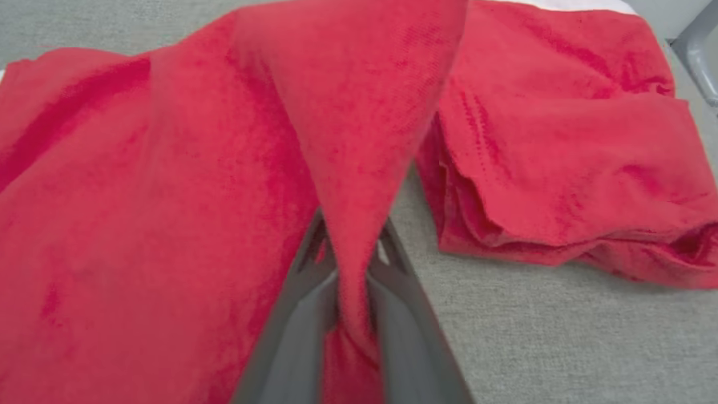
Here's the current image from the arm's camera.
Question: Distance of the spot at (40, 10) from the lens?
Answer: 21.7 centimetres

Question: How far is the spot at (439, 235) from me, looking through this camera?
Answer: 17.5 centimetres

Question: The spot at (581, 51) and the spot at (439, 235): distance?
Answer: 12.9 centimetres

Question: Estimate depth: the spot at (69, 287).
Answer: 12.4 centimetres

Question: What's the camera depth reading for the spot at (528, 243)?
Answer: 15.7 centimetres

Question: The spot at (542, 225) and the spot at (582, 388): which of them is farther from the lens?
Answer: The spot at (582, 388)

